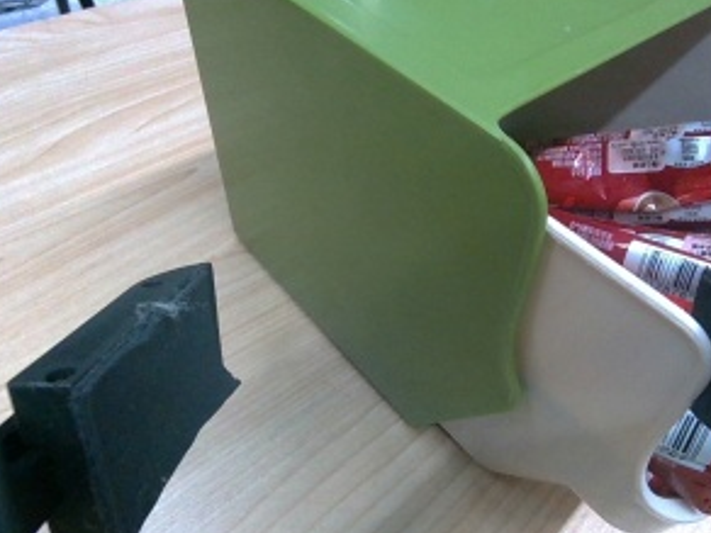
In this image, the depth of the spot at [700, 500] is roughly 10.5 centimeters.
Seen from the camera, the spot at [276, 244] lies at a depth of 20.6 centimeters.
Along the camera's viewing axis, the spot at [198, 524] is 17.0 centimeters out.
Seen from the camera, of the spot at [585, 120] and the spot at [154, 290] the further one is the spot at [585, 120].
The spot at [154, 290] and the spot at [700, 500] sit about 11.6 centimeters from each other.
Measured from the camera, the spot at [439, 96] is 9.8 centimeters away.
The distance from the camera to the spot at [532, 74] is 10.4 centimeters.
